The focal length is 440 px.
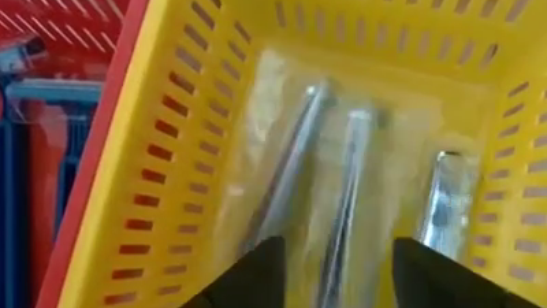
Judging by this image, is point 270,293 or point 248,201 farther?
point 248,201

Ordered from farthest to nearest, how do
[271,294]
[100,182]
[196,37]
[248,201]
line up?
[248,201] → [196,37] → [100,182] → [271,294]

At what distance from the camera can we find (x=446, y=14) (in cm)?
12.8

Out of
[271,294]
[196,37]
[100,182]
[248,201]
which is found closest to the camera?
[271,294]

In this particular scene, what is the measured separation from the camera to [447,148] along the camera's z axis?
150mm

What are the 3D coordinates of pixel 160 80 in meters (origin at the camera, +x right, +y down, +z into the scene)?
(-0.029, -0.019, 0.120)

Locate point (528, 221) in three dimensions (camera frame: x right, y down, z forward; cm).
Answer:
(6.6, 1.7, 10.9)

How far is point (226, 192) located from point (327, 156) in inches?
1.52

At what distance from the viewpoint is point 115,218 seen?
0.378 feet

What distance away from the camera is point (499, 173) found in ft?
0.436

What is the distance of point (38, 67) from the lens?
174mm

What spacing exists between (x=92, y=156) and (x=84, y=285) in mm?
32

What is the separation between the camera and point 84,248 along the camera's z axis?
109 mm

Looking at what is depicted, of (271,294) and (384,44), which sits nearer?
(271,294)

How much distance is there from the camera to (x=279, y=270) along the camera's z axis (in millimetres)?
91

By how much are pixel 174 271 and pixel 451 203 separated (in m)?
0.095

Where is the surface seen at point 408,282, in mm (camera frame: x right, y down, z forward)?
(28, 27, 89)

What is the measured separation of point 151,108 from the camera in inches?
4.69

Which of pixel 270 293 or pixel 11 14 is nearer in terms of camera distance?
pixel 270 293

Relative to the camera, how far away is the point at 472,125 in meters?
0.150

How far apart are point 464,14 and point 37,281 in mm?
173

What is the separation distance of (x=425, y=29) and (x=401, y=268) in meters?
0.079

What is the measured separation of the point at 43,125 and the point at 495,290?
0.159 m
